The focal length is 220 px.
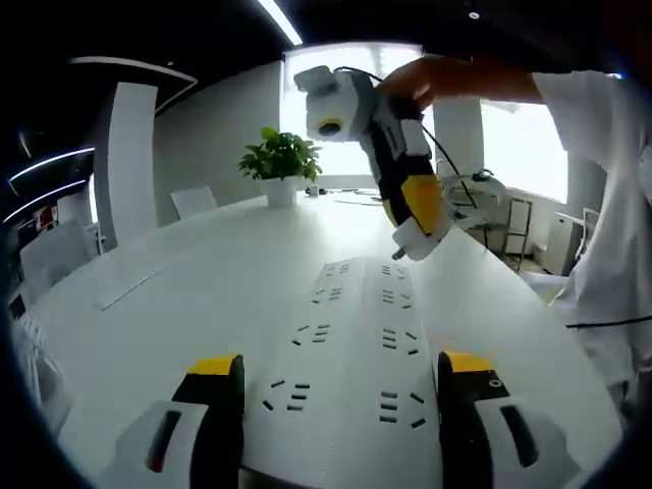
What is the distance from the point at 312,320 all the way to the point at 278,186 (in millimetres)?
821

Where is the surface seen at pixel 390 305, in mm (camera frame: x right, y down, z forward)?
(39, 35, 150)

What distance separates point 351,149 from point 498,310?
2349mm

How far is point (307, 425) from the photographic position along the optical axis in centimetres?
6.8

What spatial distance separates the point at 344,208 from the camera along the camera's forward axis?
74.2cm

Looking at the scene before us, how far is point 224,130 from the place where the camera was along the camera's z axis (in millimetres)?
2091

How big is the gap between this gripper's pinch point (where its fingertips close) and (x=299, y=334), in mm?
21

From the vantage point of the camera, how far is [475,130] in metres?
1.74

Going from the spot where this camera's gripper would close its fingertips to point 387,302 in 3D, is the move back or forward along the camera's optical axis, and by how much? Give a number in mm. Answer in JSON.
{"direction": "forward", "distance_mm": 28}

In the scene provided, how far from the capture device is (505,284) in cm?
20.5

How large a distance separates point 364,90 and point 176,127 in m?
3.50

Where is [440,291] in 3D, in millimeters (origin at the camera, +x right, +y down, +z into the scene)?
(112, 38, 210)

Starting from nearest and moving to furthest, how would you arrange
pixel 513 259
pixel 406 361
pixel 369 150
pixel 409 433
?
pixel 409 433 → pixel 406 361 → pixel 369 150 → pixel 513 259

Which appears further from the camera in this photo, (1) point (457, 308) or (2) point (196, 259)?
(2) point (196, 259)

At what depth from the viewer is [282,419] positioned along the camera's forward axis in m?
0.07

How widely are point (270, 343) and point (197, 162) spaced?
3066 millimetres

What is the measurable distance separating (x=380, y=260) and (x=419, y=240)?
0.05m

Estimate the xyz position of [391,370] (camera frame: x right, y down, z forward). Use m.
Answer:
(0.028, 0.058, 0.097)

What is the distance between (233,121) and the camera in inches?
80.59

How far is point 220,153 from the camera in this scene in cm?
219.8

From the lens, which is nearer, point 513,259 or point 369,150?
point 369,150

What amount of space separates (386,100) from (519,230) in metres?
2.93

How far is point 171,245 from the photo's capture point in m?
0.45

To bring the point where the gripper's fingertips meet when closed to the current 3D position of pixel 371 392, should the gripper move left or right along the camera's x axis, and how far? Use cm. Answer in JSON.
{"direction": "right", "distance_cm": 1.9}

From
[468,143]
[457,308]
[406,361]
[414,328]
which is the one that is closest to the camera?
[406,361]

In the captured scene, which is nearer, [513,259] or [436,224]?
[436,224]

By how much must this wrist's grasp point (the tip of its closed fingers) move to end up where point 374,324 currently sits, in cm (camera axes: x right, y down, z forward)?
(2.7, -0.8, 0.5)
